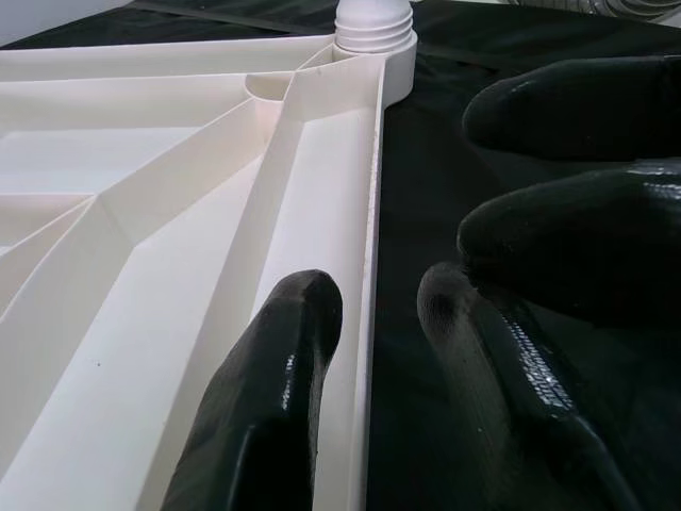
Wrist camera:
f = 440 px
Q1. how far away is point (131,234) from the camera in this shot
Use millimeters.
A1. 197mm

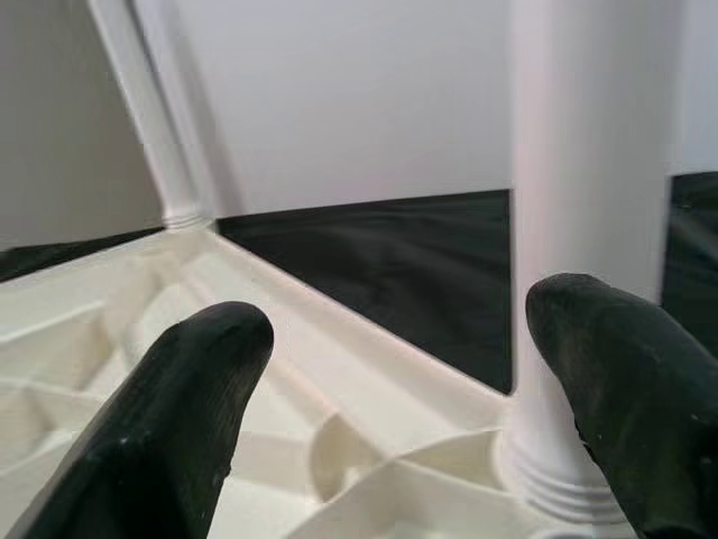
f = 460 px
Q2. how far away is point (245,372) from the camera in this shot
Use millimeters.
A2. 83mm

